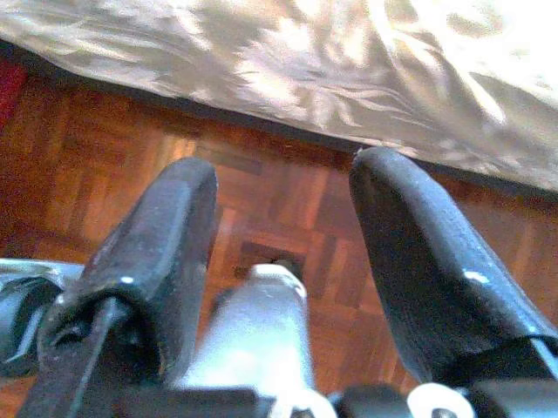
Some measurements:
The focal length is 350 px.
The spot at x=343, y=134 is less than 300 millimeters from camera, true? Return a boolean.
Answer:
false
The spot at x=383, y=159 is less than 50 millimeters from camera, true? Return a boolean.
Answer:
false
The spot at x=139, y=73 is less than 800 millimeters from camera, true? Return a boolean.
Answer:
true
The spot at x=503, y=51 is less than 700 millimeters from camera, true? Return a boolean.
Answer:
true
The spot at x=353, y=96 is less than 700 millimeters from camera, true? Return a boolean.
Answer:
true
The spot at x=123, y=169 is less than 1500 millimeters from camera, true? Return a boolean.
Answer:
true
